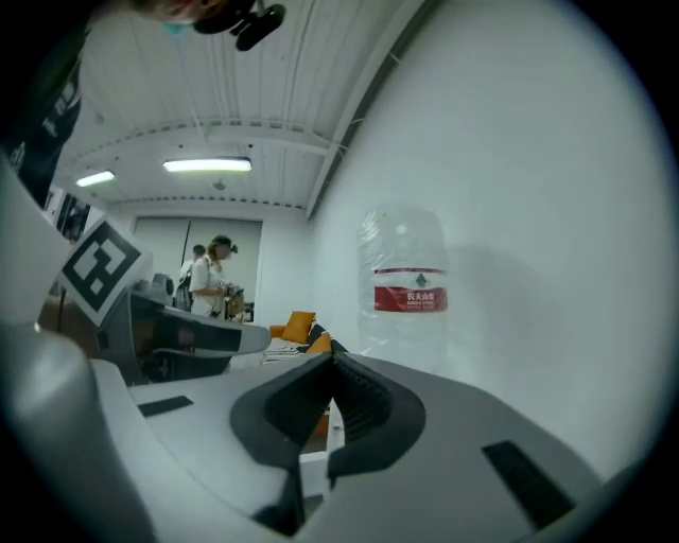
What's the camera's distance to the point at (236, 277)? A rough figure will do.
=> around 2.9 meters
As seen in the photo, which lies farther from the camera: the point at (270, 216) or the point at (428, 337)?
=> the point at (270, 216)
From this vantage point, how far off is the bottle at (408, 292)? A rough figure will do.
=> around 0.3 meters
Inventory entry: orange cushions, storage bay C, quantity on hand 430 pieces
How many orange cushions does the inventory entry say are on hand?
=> 430 pieces
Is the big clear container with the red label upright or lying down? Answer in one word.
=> Upright
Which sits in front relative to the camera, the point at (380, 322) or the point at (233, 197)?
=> the point at (380, 322)
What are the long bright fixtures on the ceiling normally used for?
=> They are used to light up the room.
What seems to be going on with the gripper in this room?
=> Someone appears to be recording or testing a gripper while other people stand in the background.
